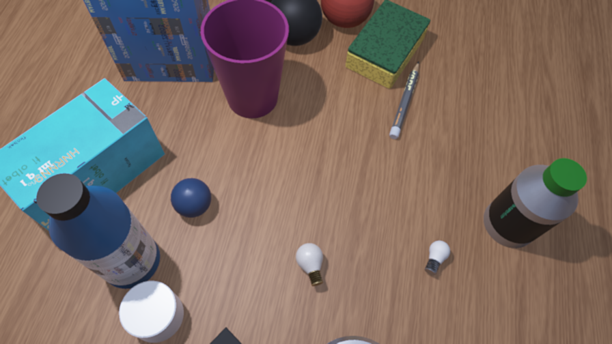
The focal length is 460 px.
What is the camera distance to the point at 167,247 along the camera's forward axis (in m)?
0.458

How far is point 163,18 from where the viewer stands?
0.460 m

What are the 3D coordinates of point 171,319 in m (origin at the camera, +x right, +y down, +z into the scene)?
(-0.114, 0.126, 0.393)

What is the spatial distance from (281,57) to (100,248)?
0.785 feet

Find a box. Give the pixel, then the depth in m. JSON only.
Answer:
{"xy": [80, 147], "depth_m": 0.423}

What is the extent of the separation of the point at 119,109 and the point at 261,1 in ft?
0.577

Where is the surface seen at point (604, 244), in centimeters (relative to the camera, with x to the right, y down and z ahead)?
(30.8, 7.4, 47.6)

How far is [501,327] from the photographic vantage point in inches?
17.10

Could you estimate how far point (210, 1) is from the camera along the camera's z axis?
0.613 metres

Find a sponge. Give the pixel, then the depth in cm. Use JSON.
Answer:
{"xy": [386, 43], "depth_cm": 54.5}

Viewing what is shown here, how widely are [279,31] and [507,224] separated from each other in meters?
0.296

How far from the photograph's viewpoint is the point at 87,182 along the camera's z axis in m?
0.436

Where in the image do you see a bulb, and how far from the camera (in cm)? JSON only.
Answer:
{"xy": [311, 262], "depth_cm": 43.3}

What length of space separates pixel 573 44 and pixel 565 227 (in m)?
0.264

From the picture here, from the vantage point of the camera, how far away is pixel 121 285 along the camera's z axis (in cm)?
42.7

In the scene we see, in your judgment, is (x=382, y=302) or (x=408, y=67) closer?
(x=382, y=302)

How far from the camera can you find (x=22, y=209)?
39.4 centimetres

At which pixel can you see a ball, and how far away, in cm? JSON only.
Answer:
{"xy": [300, 19], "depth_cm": 53.0}

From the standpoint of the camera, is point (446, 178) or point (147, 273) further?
point (446, 178)

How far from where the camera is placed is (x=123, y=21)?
464 millimetres
